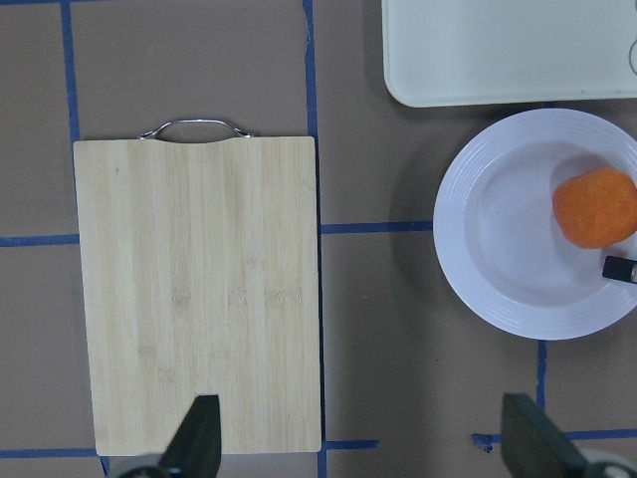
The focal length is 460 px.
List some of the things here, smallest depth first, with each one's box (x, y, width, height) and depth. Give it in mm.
orange plush toy: [552, 167, 85, 82]; 427 mm
white tray: [382, 0, 255, 107]; 457 mm
wooden cutting board: [75, 137, 246, 319]; 468 mm
white plate: [433, 109, 204, 231]; 468 mm

